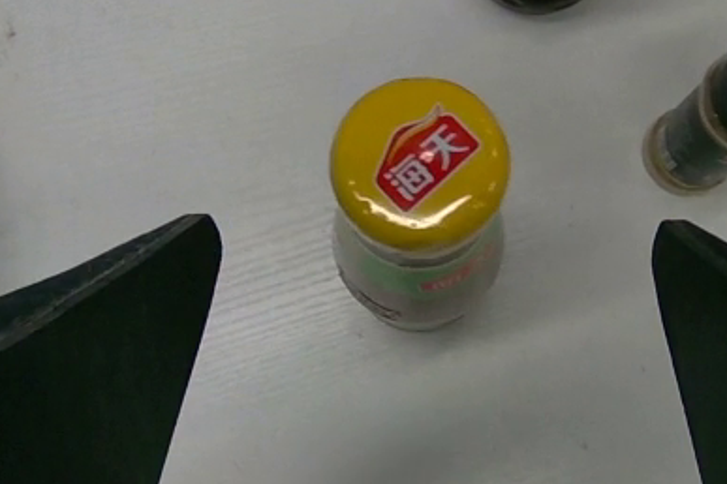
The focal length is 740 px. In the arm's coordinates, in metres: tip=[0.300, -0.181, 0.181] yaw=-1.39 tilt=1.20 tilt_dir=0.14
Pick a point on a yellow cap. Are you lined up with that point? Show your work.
Yellow cap: at (419, 181)
Spot straight below the gripper: (434, 233)
Gap right in the image: about -0.003 m
Gap up in the image: about 0.005 m
Image right, in the arm's axes = (cos(yaw), sin(yaw)) = (cos(-1.39), sin(-1.39)) = (0.180, -0.984)
Image up, in the arm's axes = (-sin(yaw), cos(yaw)) = (0.984, 0.180)
Move = gap right * image right + gap up * image up = -0.003 * (0.180, -0.984) + 0.005 * (0.984, 0.180) = (0.004, 0.004) m
Target = tip + move = (0.300, -0.181) + (0.004, 0.004) = (0.304, -0.177) m
Length of the move = sqrt(0.004^2 + 0.004^2) = 0.006 m
Lined up (within 0.02 m)? 0.006 < 0.02, so yes
